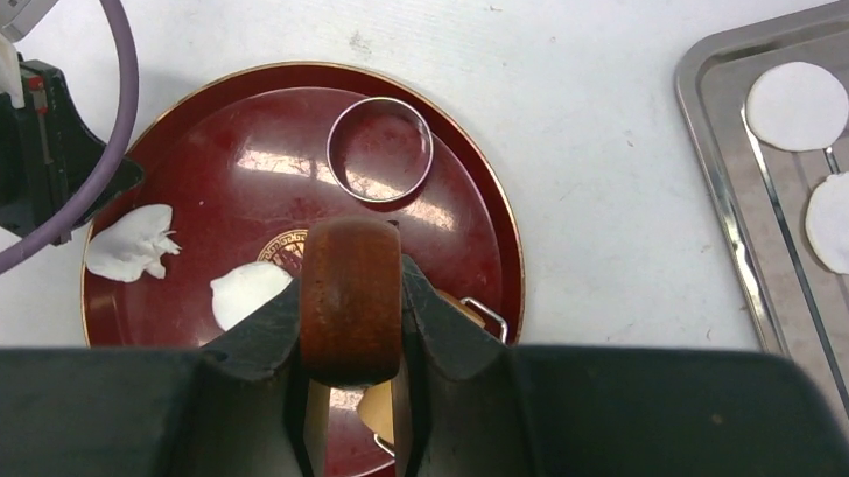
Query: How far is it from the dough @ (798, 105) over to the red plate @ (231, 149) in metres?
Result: 0.396 m.
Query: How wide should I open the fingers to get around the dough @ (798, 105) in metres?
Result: 0.065 m.
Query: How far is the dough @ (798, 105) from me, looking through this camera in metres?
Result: 0.341 m.
